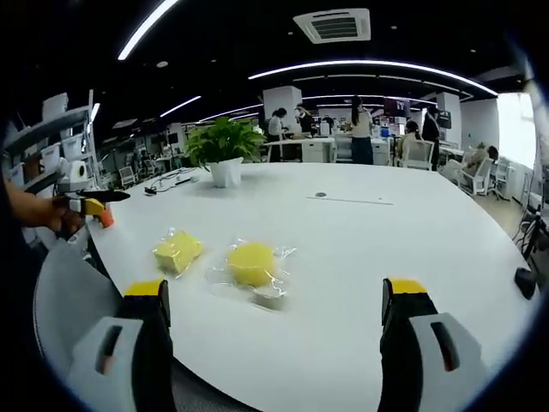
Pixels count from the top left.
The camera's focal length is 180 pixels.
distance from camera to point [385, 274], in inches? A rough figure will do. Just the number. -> 10
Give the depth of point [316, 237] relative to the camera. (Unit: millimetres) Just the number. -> 390
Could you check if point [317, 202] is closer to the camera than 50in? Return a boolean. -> True
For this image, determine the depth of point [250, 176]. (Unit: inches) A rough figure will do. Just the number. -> 40
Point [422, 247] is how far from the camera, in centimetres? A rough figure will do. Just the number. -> 28
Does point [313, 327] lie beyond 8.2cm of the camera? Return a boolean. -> True
